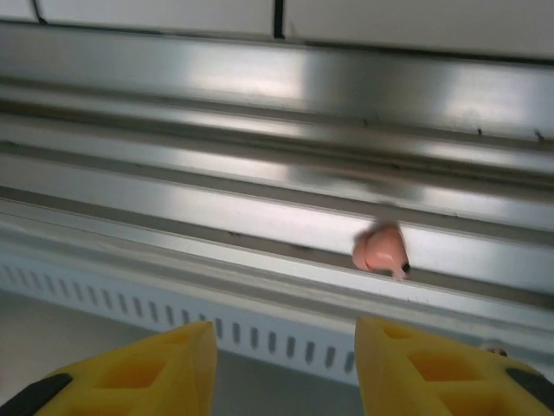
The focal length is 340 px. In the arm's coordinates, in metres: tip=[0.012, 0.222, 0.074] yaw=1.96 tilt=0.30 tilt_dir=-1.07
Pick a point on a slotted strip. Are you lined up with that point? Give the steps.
Slotted strip: at (131, 299)
Spot straight below the gripper: (326, 221)
Offset right in the picture ≈ -0.119 m
Offset up in the picture ≈ -0.073 m
Picture right, in the arm's axes = (cos(yaw), sin(yaw)) = (cos(1.96), sin(1.96)) = (-0.379, 0.925)
Picture up, in the arm's axes = (-sin(yaw), cos(yaw)) = (-0.925, -0.379)
Move = offset right × picture right + offset up × picture up = -0.119 × (-0.379, 0.925) + (-0.073) × (-0.925, -0.379) = (0.113, -0.082) m
New position = tip + move = (0.012, 0.222) + (0.113, -0.082) = (0.125, 0.140) m
Length of the move = √(0.113² + (-0.082)²) = 0.140 m
Lined up (within 0.02 m)? 0.140 ≥ 0.02, so no
